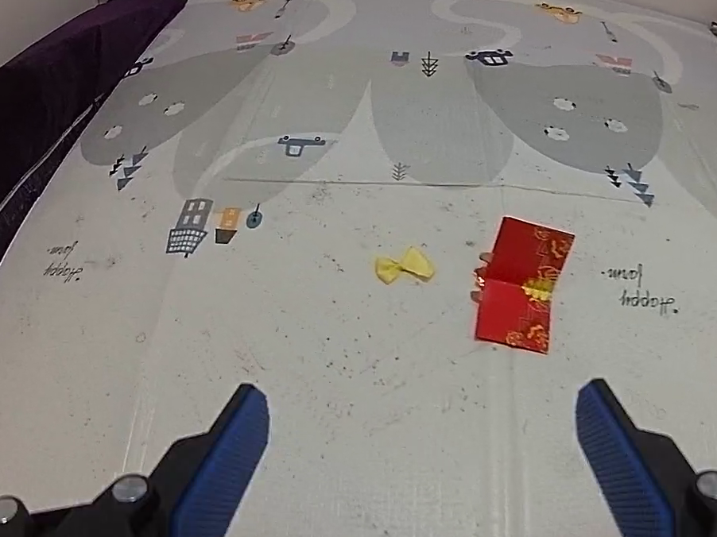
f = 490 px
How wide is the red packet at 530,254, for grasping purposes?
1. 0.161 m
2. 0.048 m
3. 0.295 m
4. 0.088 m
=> 4.
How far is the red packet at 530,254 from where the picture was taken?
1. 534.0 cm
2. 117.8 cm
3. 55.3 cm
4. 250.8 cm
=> 3.
